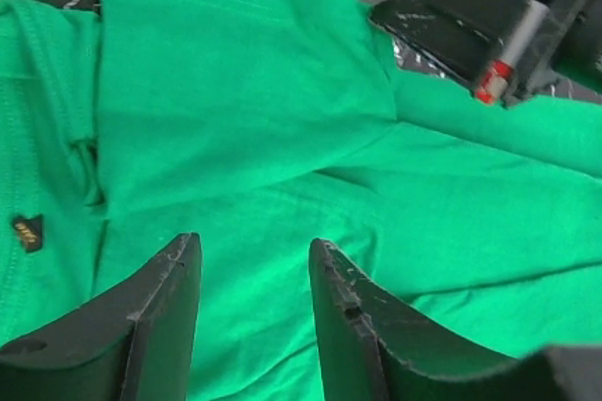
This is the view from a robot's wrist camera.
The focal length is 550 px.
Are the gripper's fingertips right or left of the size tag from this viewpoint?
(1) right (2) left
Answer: 1
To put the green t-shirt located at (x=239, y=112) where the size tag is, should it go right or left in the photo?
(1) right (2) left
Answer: 2
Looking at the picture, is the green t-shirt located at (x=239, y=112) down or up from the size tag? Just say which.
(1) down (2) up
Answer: 2
